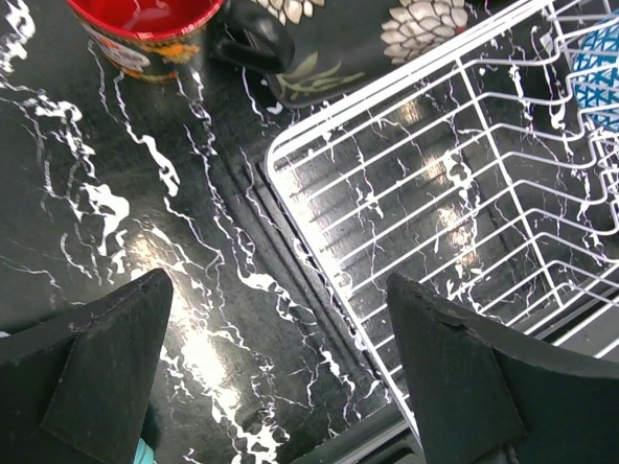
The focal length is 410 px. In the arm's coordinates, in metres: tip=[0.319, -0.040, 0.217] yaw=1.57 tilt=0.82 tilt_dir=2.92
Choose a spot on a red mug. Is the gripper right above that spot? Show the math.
Red mug: pixel (157, 23)
Going straight down, the gripper lands at: (228, 230)
Gap right in the picture ≈ -0.057 m
Gap up in the picture ≈ 0.164 m
Picture right, in the arm's axes = (cos(yaw), sin(yaw)) = (cos(1.57), sin(1.57)) = (0.001, 1.000)
Picture up, in the arm's axes = (-sin(yaw), cos(yaw)) = (-1.000, 0.001)
Move = gap right · picture right + gap up · picture up = -0.057 · (0.001, 1.000) + 0.164 · (-1.000, 0.001) = (-0.164, -0.057) m
New position = tip + move = (0.319, -0.040) + (-0.164, -0.057) = (0.155, -0.097) m
Length of the move = √((-0.164)² + (-0.057)²) = 0.174 m
Lined up (within 0.02 m)? 0.174 ≥ 0.02, so no
